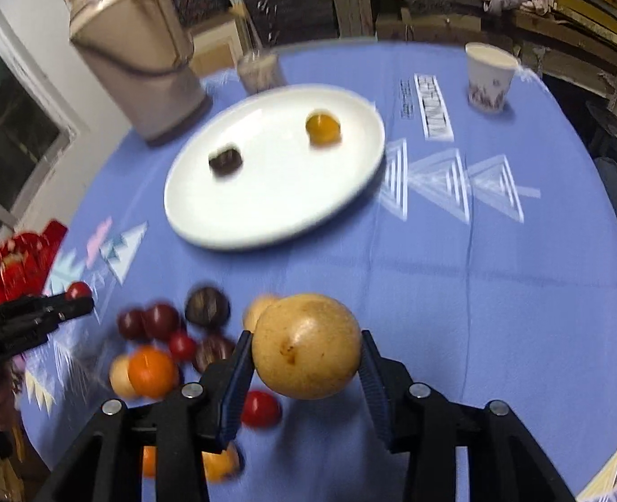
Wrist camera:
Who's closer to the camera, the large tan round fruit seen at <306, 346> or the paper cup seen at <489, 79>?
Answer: large tan round fruit
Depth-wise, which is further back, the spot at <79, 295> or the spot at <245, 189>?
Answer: spot at <245, 189>
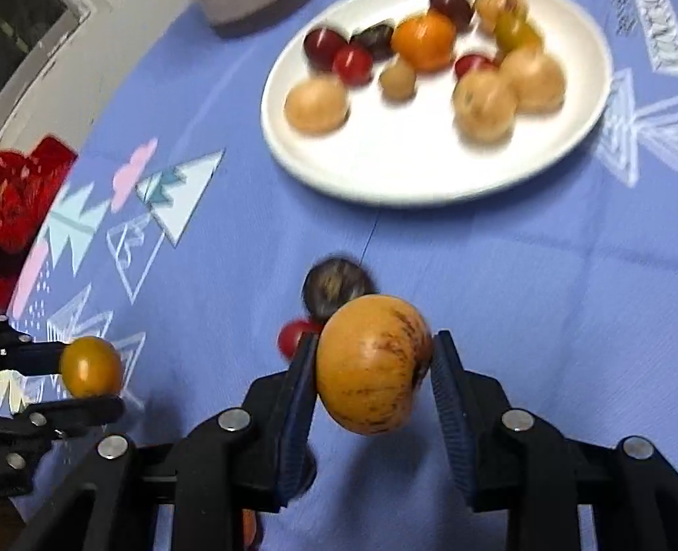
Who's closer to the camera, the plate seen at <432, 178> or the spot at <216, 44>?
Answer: plate seen at <432, 178>
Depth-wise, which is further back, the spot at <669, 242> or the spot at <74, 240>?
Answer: spot at <74, 240>
